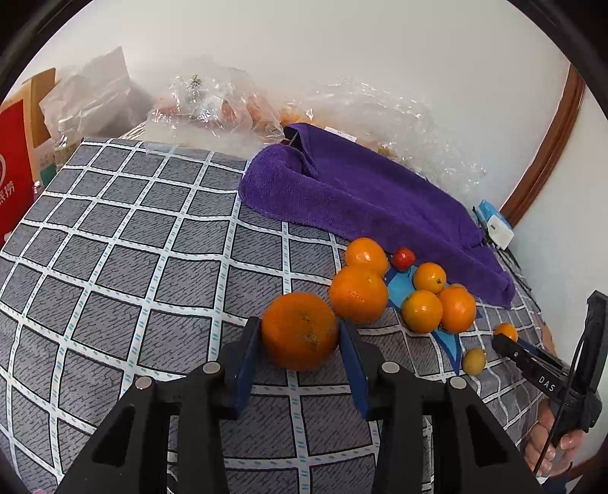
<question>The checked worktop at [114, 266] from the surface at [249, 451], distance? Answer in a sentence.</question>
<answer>The actual distance between the checked worktop at [114, 266] and the surface at [249, 451] is close to 5.0 inches.</answer>
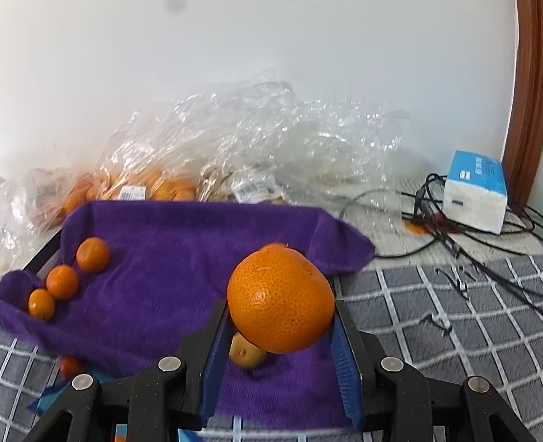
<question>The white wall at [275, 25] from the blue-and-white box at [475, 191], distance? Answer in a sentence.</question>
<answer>The actual distance between the white wall at [275, 25] and the blue-and-white box at [475, 191] is close to 13.6 inches.</answer>
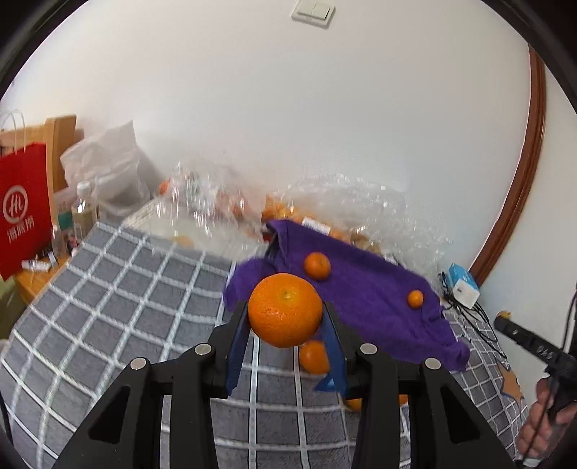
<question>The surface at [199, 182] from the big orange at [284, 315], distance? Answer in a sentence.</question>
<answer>The actual distance between the surface at [199, 182] and the big orange at [284, 315] is close to 12.2 inches.</answer>
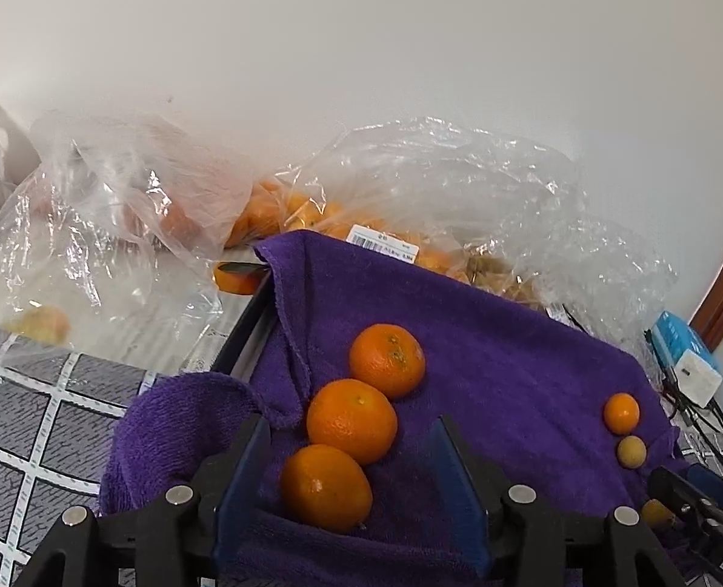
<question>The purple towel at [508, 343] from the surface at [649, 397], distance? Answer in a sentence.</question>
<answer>The actual distance between the purple towel at [508, 343] and the surface at [649, 397] is close to 5.8 inches.</answer>
